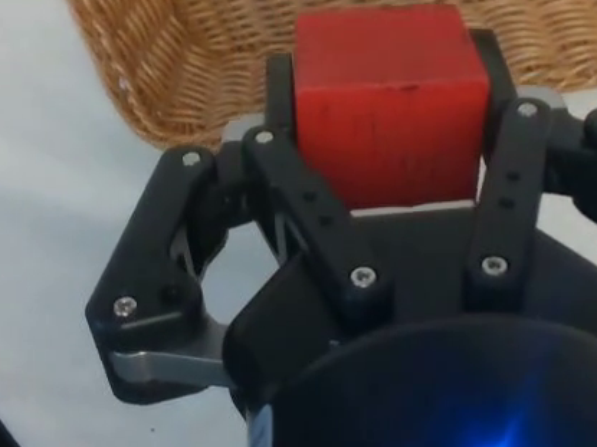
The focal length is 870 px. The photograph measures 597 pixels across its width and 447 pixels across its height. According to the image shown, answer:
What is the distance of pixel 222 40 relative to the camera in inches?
18.44

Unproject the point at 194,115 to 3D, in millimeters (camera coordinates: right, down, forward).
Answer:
(-54, -56, 453)

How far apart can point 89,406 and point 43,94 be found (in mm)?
280

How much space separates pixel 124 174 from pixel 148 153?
0.082 feet

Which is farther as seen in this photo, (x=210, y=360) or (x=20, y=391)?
(x=20, y=391)

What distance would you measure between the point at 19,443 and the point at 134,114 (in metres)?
0.404

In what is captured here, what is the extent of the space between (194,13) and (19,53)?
4.48 inches

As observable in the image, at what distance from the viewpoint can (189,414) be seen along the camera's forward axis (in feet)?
2.236

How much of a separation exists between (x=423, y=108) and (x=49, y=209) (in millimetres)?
425

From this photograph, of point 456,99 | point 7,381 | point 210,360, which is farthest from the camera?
point 7,381

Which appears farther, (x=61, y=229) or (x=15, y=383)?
(x=15, y=383)

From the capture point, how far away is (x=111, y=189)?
1.813 feet

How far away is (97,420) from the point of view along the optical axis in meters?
0.698

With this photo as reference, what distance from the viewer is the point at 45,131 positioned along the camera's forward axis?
53.1 centimetres

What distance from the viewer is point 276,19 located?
458mm

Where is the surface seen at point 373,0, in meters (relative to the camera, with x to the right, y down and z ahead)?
(0.038, -0.114, 0.448)

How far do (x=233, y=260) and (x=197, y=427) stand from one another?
179mm

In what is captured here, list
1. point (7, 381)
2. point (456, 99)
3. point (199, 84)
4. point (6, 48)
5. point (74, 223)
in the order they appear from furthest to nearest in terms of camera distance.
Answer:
1. point (7, 381)
2. point (74, 223)
3. point (6, 48)
4. point (199, 84)
5. point (456, 99)

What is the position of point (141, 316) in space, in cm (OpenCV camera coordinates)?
(-2.6, 1.6, 14.7)

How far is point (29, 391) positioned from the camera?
68.6 cm

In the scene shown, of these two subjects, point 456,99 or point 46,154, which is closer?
point 456,99

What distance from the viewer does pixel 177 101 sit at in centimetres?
45.6

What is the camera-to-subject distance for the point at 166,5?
0.454 metres
